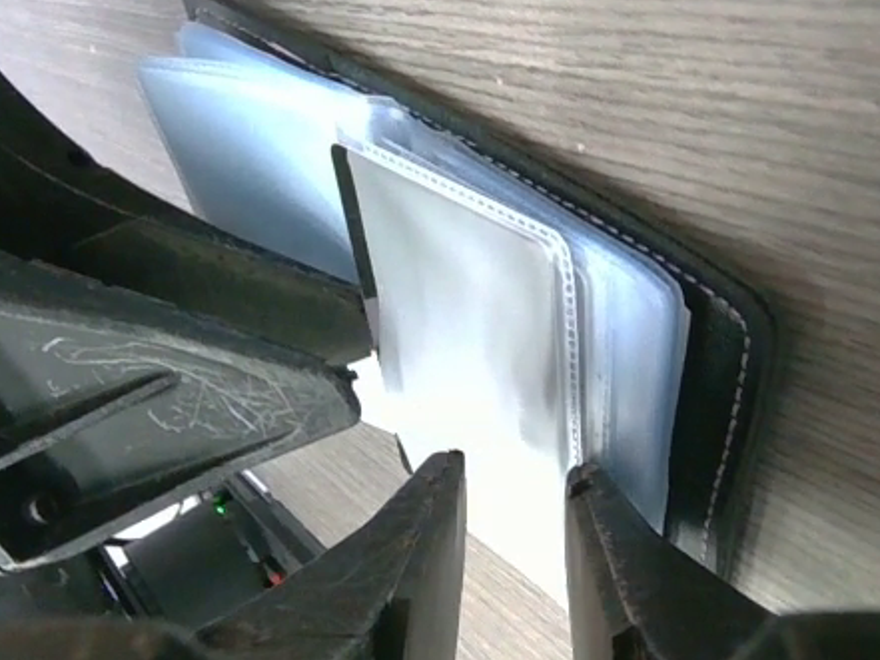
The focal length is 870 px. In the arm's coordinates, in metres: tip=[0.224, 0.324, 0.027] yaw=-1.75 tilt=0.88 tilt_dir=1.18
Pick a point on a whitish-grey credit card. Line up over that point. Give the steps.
Whitish-grey credit card: pixel (465, 312)
Where the gripper would land: (589, 428)
Gap right in the picture: about -0.023 m
Gap up in the picture: about 0.018 m
Picture right, in the arm's axes = (cos(yaw), sin(yaw)) = (cos(-1.75), sin(-1.75)) = (-0.178, -0.984)
Picture up, in the arm's axes = (-sin(yaw), cos(yaw)) = (0.984, -0.178)
Move = gap right * picture right + gap up * picture up = -0.023 * (-0.178, -0.984) + 0.018 * (0.984, -0.178) = (0.022, 0.019) m
New position = tip + move = (0.224, 0.324) + (0.022, 0.019) = (0.246, 0.343) m
Distance to move = sqrt(0.022^2 + 0.019^2) = 0.029 m
Lined up already (within 0.02 m)? 0.029 >= 0.02, so no
